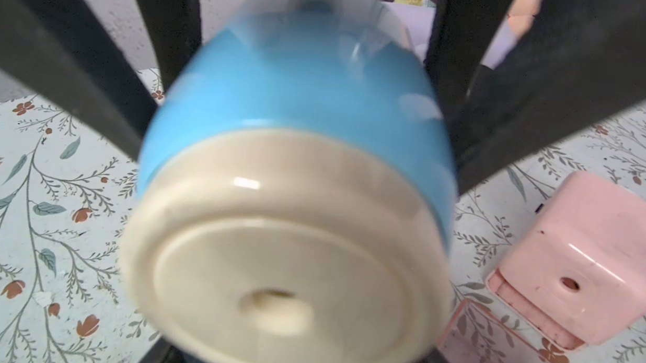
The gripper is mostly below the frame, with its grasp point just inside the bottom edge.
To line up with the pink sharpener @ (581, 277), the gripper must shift right.
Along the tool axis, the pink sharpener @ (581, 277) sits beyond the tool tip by 2.5 inches.
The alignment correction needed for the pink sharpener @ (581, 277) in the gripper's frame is 5.4 inches right and 1.5 inches down.
